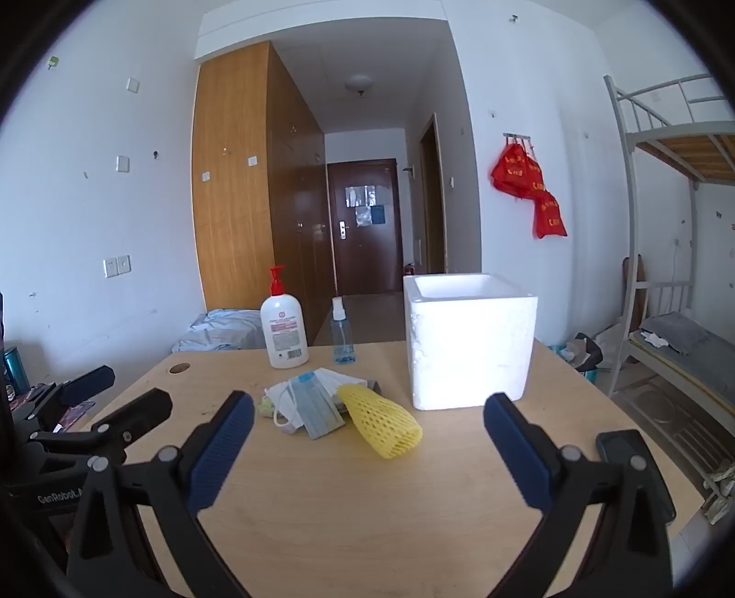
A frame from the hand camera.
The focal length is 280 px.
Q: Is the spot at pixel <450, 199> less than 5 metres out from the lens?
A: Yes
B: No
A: A
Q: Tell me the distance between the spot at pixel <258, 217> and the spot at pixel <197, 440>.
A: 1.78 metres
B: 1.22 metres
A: A
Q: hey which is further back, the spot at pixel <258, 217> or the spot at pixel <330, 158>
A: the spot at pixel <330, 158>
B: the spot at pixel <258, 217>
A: A
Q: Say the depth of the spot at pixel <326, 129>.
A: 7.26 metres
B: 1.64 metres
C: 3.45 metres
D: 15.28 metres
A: C
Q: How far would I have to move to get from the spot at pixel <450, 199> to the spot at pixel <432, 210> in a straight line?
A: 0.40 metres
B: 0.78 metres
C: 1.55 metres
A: B
